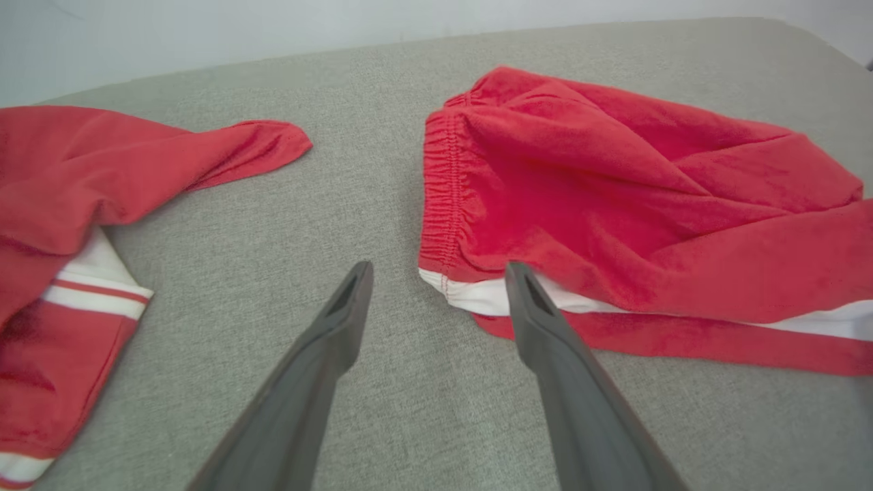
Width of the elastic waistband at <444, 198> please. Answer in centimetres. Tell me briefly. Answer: The true width of the elastic waistband at <444, 198> is 1.6 cm.
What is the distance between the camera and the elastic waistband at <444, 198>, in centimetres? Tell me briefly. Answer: The camera sees the elastic waistband at <444, 198> at a depth of 14.9 cm.
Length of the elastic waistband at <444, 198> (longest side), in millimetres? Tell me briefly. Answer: The object referred to as the elastic waistband at <444, 198> is roughly 73 mm long.
